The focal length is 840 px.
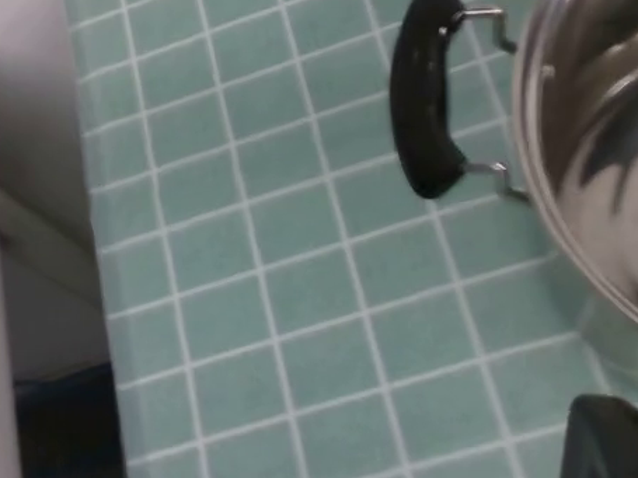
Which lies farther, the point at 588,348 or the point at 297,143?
the point at 297,143

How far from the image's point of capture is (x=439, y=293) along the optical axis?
0.42 m

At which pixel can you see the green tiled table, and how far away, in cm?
(278, 317), 43.8 cm

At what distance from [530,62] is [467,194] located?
128mm

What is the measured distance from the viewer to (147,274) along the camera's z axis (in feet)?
1.53

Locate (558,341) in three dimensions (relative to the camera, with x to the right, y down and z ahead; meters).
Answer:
(0.111, 0.048, 0.398)

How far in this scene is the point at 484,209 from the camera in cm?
43.1

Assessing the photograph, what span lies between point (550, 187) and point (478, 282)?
13.0 centimetres

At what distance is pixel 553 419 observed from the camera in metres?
0.39

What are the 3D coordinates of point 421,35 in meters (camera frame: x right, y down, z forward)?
(0.036, -0.071, 0.298)

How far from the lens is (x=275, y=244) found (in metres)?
0.45

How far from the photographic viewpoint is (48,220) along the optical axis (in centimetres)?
79.0

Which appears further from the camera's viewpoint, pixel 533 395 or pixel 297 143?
pixel 297 143

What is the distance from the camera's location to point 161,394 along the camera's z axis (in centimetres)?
43.8

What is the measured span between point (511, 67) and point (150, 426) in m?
0.27

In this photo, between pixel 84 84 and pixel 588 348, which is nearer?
pixel 588 348

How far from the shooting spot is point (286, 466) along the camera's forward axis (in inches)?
16.10

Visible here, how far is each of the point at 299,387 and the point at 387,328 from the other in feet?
0.17
